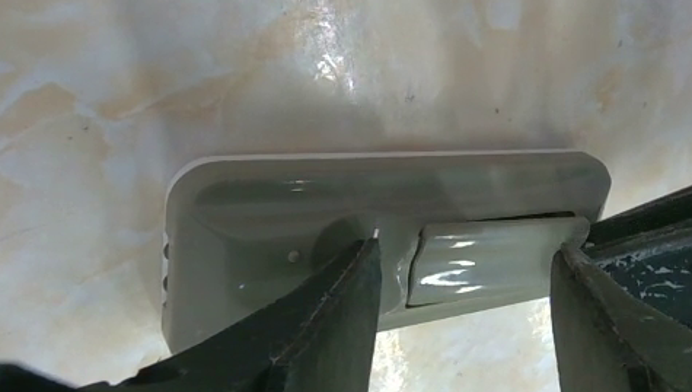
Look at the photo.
Looking at this photo, what's the depth of the grey cover at [487, 271]?
16.8 cm
Would you say the surface at [497, 91] lies more than 9 cm from where the camera is?
yes
I want to know how far the surface at [193, 57] is from the camera.
13.8 cm
i need the depth for the surface at [312, 206]
14.5 cm
